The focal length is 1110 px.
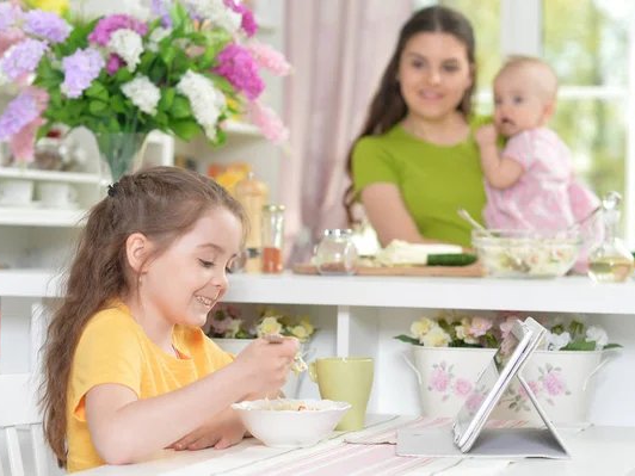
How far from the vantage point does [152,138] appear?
12.8 ft

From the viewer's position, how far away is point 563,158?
3.24m

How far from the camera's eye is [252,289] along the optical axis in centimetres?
194

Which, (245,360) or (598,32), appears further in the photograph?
(598,32)

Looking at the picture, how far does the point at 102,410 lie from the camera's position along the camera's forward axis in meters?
1.33

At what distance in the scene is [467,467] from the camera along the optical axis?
130 cm

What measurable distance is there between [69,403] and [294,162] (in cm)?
294

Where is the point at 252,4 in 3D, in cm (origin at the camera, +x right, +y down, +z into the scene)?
(-26, -92, 436)

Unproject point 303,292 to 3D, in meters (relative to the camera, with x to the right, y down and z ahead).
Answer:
(-0.02, 0.09, 1.90)

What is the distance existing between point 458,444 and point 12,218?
87.9 inches

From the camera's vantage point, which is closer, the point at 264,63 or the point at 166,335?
the point at 166,335

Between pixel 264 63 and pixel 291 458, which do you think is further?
pixel 264 63

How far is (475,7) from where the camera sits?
4251mm

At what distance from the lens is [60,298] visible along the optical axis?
1.68 m

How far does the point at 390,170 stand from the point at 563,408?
160cm

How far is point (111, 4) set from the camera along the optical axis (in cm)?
361

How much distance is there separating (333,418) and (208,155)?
3.35 metres

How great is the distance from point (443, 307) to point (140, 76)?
0.79m

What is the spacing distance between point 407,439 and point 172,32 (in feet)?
3.52

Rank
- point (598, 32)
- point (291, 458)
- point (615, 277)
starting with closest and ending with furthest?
point (291, 458) → point (615, 277) → point (598, 32)

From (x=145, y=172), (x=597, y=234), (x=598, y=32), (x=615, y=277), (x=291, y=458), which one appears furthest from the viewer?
(x=598, y=32)

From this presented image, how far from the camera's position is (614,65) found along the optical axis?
4.04 m

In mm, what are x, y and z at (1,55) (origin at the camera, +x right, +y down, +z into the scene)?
(-657, -380, 2312)
